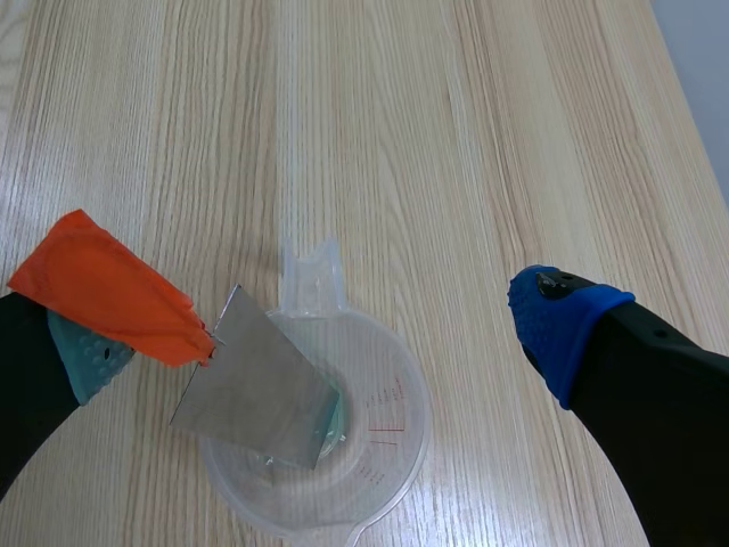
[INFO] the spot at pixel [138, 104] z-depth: 31 centimetres.
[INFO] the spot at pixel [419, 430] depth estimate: 19 centimetres.
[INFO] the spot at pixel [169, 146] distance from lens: 30 centimetres.
